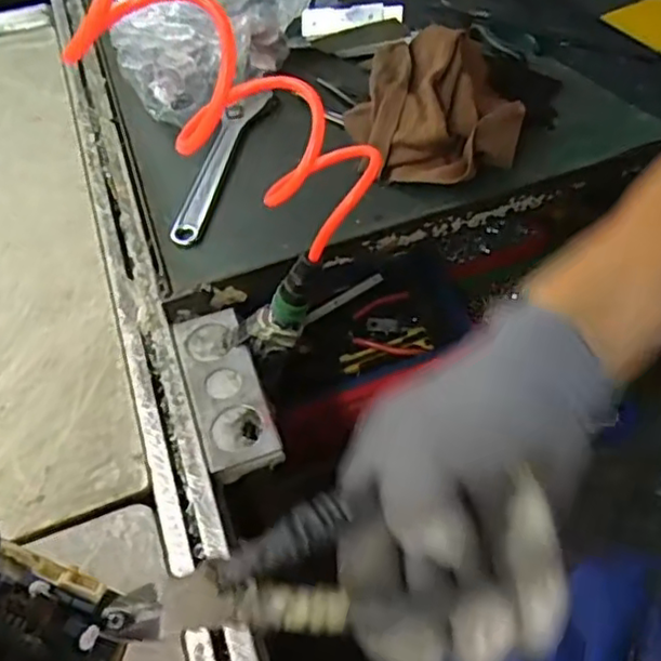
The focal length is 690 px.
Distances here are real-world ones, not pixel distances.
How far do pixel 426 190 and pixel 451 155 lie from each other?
0.043 m

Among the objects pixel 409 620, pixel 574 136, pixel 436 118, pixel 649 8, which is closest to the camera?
pixel 409 620

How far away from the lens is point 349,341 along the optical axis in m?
0.941

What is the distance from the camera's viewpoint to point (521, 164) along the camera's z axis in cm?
68.1

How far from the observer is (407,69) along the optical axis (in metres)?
0.701

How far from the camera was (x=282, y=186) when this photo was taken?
19.47 inches

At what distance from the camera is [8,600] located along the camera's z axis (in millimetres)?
223

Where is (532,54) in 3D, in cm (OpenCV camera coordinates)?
(25.2, -34.3, 81.7)

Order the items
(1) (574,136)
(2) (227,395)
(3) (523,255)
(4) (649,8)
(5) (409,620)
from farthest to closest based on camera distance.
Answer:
1. (3) (523,255)
2. (4) (649,8)
3. (1) (574,136)
4. (2) (227,395)
5. (5) (409,620)

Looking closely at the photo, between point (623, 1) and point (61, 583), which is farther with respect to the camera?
point (623, 1)

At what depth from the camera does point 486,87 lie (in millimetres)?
758

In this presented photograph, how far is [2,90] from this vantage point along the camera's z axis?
0.866 meters

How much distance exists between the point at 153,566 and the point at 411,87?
1.667ft

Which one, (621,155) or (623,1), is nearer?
(621,155)

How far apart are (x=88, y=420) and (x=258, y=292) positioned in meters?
0.181

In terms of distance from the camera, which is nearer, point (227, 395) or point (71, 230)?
point (227, 395)

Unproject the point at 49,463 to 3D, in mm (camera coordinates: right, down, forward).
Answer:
(-208, 98, 550)

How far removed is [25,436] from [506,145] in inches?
19.99

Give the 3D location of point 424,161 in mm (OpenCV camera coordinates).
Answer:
(95, -169, 675)

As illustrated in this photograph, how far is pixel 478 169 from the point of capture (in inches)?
26.25

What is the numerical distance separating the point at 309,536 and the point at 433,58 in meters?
0.598

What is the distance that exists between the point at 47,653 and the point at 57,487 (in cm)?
32.4

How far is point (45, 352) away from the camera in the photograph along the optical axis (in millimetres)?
615
